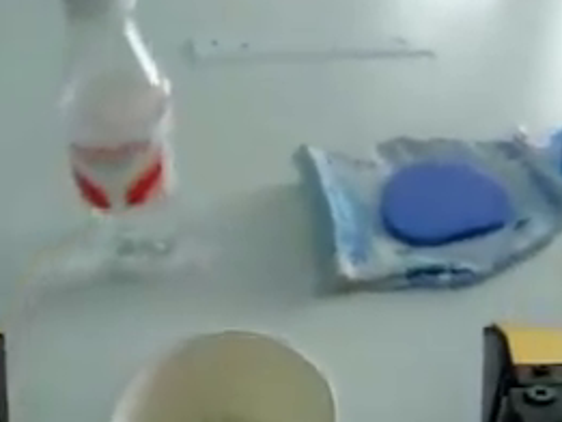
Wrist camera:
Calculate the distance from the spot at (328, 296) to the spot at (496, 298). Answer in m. 0.114m
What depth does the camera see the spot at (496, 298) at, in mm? It's about 277mm away.
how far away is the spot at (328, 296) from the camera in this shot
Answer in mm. It's about 272mm away.
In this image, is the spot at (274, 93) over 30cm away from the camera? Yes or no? Yes
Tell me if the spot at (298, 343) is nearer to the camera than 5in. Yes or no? No
